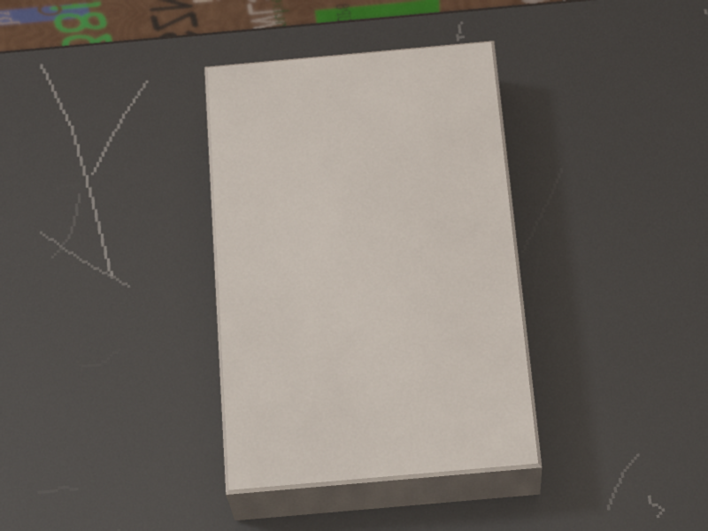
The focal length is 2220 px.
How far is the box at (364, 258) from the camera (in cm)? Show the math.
Real span ≈ 11.6 cm
Edges: (346, 54), (386, 507)
Span in pixels = sqrt((386 - 346)^2 + (507 - 54)^2) = 455 px
Depth = focal length * real span / span in pixels = 2220 * 11.6 / 455 = 56.6 cm
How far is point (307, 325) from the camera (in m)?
0.531
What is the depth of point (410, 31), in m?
0.587
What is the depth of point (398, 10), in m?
1.060
